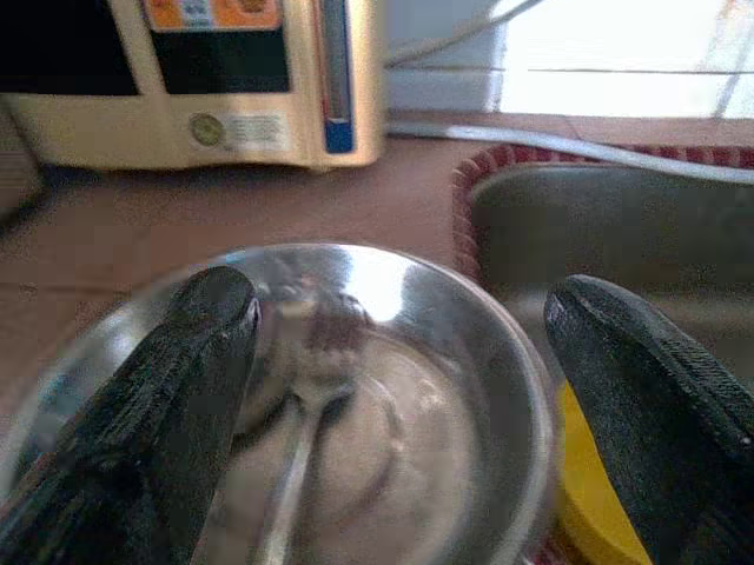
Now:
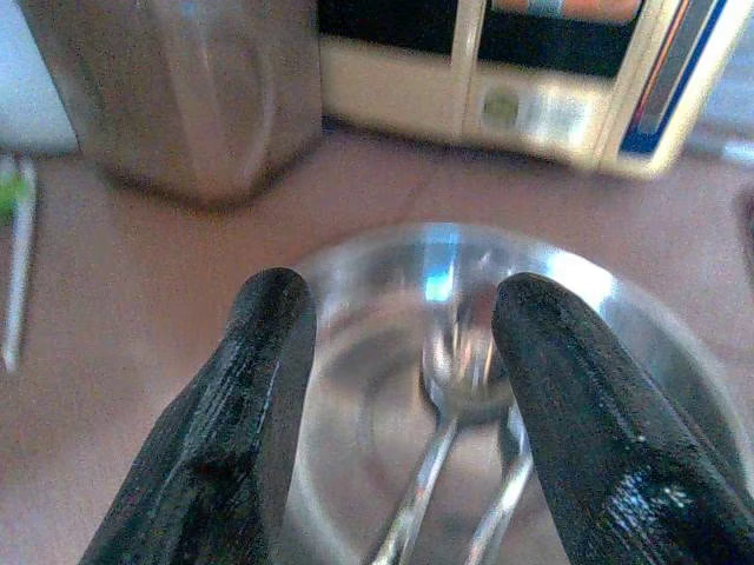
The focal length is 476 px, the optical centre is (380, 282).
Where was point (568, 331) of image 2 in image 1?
on the gripper
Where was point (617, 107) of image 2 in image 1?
[305, 107]
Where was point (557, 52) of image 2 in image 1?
[232, 66]
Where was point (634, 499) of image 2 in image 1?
on the gripper
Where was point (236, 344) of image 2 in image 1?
on the gripper
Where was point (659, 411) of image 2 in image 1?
on the gripper
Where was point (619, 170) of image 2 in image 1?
[334, 162]
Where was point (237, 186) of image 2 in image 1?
out of view
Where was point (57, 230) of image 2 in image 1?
out of view
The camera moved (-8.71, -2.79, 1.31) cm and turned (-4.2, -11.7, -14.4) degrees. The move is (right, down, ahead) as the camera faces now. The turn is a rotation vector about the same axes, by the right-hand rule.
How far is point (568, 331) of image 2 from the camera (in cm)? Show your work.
In image 1: it moves with the camera, so can't triangulate
Depth by eye ≈ 7.6 cm
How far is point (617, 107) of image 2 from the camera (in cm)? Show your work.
In image 1: (305, 107)
Lens distortion: small
With the camera's turn undone = (305, 107) rotated by (4.2, 11.7, 14.4) degrees = (453, 65)
Shift in x = 453 - 617 = -164 px
Pixels from centre = 453 - 380 = 73 px
Depth = (focal length · move right - pixels from centre · move ahead) / shift = (476 · (-8.71) - 73 · 1.31) / (-164) = (-4145.96 - 95.63) / (-164) = -4241.59 / (-164) = 25.9 cm
